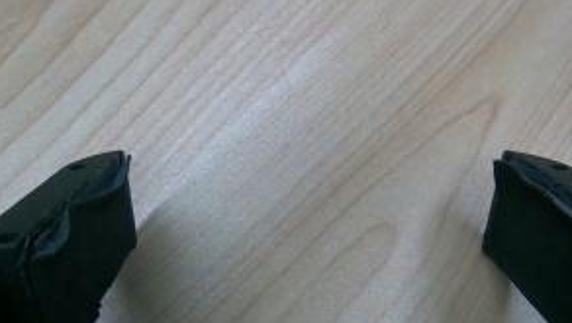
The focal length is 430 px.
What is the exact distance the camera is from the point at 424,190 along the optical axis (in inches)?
4.15

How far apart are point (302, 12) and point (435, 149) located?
0.057 meters

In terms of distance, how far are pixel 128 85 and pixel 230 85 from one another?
2.8 cm

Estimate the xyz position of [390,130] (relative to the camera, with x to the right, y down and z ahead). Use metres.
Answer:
(0.028, -0.008, 0.113)

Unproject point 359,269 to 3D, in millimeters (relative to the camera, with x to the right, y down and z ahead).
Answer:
(17, 25, 96)

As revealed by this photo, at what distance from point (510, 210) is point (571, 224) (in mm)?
15

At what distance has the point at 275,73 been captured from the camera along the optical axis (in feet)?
0.396

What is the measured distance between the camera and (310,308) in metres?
0.092

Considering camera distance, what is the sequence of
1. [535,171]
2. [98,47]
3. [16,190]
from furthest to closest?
[98,47]
[16,190]
[535,171]

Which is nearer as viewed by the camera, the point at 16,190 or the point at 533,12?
the point at 16,190

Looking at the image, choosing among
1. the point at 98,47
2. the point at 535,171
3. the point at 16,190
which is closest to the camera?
the point at 535,171

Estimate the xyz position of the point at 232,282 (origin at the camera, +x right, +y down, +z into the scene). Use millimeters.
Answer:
(-12, 27, 94)

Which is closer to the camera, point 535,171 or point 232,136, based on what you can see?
point 535,171

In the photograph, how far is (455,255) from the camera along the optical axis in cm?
9.8

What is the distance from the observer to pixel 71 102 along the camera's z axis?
0.115 m

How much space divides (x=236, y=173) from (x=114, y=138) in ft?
0.110

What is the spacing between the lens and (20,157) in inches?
4.23

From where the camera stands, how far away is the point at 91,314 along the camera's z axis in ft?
0.242

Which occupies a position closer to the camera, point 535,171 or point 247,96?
point 535,171

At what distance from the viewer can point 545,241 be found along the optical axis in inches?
2.98

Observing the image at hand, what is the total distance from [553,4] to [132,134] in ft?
0.433

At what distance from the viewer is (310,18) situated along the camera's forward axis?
0.426 feet

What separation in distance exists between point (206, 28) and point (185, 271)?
0.236ft
